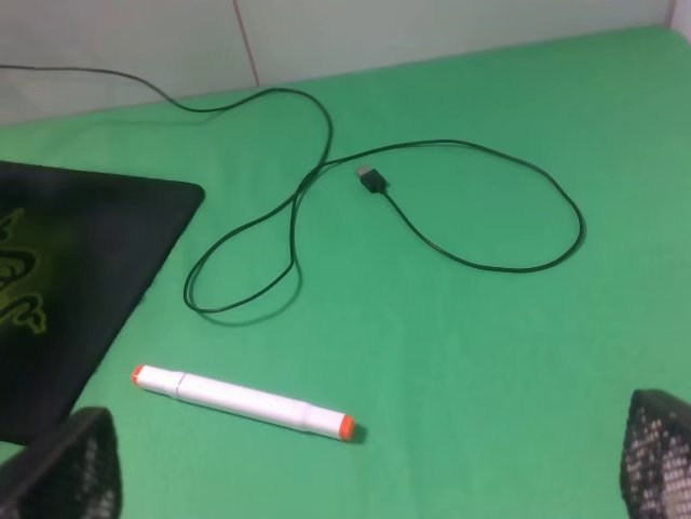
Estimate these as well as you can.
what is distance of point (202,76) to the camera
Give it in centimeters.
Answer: 69 centimeters
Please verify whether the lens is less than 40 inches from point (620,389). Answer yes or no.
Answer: Yes
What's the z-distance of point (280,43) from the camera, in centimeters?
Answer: 67 centimeters
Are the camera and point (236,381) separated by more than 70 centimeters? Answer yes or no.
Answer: No
